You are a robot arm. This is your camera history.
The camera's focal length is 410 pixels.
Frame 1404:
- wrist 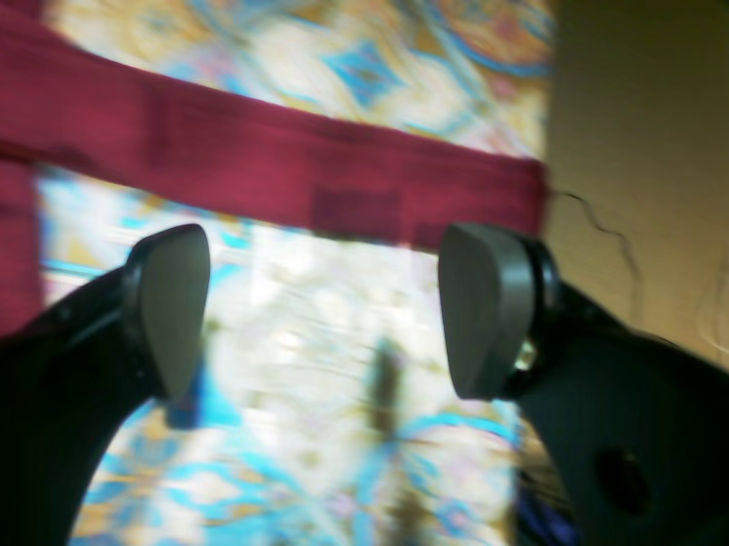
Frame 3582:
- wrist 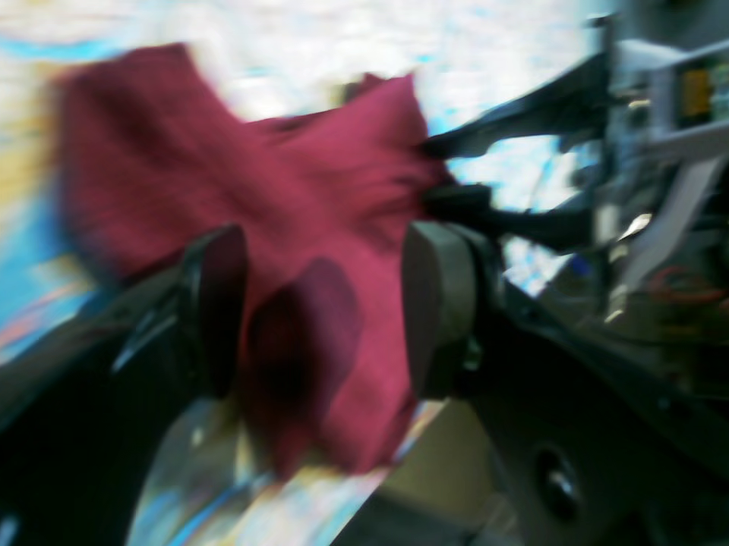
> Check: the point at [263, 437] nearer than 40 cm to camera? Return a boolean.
True
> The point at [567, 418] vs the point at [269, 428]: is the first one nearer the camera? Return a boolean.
True
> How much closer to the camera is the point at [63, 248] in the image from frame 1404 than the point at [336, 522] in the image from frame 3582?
5.7 cm
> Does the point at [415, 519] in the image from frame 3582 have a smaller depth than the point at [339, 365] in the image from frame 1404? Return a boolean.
False
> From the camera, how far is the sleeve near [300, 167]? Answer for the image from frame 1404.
17.4 cm
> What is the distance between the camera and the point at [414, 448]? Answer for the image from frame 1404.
18.3 cm
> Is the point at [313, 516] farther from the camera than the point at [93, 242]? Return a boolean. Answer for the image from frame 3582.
True
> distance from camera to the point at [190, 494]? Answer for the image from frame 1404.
16.0 cm
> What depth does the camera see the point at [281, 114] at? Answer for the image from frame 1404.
17.3 cm
